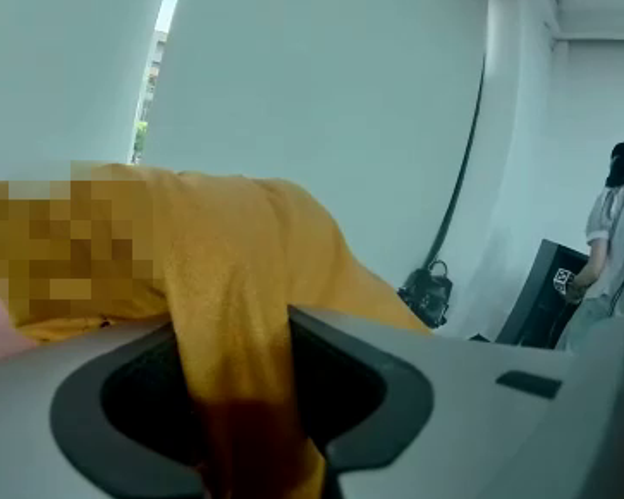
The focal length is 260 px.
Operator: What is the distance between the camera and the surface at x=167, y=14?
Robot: 45 cm.
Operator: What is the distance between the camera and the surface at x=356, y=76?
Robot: 87 cm.
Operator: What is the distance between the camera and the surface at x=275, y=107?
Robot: 74 cm.
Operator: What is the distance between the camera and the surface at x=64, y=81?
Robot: 38 cm.
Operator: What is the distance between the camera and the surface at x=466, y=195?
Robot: 164 cm.
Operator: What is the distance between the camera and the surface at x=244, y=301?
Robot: 10 cm.
